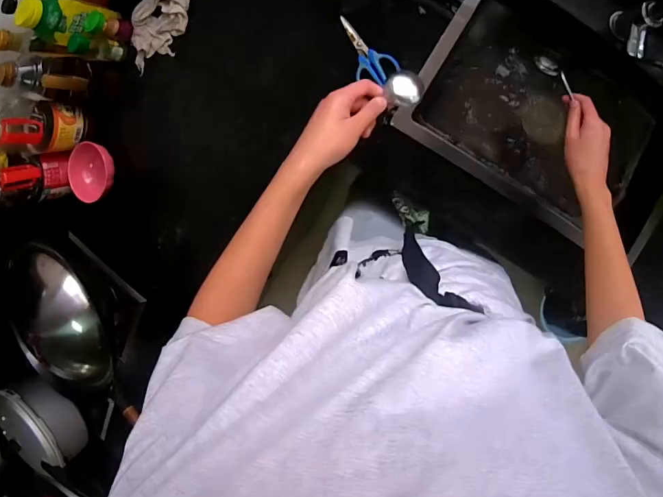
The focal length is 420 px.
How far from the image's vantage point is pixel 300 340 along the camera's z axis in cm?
29.1

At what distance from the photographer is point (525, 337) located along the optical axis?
0.379 metres

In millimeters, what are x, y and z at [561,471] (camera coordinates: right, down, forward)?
(147, 154, 223)

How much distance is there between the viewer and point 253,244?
44.1cm

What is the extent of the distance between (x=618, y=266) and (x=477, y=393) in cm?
27.5

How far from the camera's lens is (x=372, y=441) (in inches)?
9.47

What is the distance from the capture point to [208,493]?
0.667 ft

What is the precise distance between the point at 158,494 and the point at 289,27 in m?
0.707

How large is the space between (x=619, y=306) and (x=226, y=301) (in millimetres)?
440

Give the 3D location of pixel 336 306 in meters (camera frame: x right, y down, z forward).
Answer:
(0.004, 0.043, 0.318)

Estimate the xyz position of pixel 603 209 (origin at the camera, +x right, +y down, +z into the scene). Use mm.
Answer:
(347, -42, 460)

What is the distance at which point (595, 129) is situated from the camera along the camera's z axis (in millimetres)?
482

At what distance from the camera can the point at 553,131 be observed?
0.717m

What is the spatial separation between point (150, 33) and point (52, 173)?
343mm

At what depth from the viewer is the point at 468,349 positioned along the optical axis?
0.326 meters

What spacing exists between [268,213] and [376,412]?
24.8 cm

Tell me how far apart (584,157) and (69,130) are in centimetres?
89.5

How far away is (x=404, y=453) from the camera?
0.233 metres
